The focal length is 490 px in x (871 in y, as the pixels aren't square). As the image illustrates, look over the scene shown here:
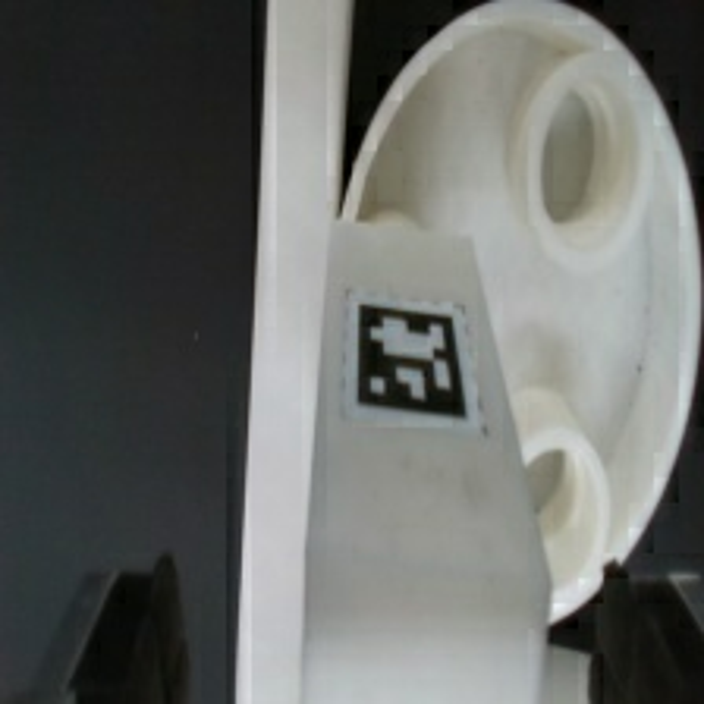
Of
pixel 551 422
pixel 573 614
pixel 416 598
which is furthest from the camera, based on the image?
pixel 573 614

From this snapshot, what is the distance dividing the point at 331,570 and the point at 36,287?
0.484 feet

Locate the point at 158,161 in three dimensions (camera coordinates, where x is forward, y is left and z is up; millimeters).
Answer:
(162, 64, 34)

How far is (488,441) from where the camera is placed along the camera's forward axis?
83 millimetres

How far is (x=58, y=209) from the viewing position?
165mm

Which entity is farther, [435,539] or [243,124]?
[243,124]

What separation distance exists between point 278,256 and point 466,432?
0.070 meters

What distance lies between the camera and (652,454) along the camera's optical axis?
5.89 inches

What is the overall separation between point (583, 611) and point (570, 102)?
3.93 inches

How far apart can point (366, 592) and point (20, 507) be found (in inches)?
6.59

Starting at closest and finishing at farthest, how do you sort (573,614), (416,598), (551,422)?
(416,598)
(551,422)
(573,614)

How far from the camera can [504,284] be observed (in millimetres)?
156

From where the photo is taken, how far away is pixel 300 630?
0.152 metres

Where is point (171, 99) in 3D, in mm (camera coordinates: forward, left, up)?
(159, 59, 44)

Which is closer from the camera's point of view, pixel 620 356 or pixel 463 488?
pixel 463 488

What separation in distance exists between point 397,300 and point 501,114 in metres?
0.065

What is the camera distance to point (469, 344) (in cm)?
9.8

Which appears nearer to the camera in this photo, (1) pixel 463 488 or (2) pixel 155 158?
(1) pixel 463 488

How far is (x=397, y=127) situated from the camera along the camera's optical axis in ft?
0.491

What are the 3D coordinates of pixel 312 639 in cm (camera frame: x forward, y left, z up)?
(7.1, 0.6, -2.3)

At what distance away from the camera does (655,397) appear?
5.98 inches

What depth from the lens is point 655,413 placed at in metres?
0.151

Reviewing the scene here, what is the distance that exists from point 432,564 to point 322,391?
1.15 inches
